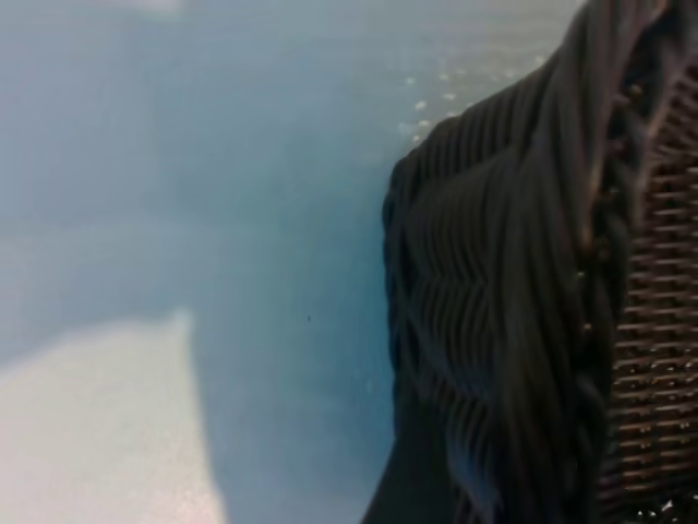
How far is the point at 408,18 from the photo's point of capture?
0.19 m

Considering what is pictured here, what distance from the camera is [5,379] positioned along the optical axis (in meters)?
0.16

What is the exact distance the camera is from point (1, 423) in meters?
0.16

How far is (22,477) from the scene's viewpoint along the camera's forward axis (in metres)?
0.17

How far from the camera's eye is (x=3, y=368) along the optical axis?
6.36 inches

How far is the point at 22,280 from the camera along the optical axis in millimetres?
162

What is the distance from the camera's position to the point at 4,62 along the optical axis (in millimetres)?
157

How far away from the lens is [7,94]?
6.19 inches

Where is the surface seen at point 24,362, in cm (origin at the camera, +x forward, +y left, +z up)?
(16.4, 9.5, -3.3)

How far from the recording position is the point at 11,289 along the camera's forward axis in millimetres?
161
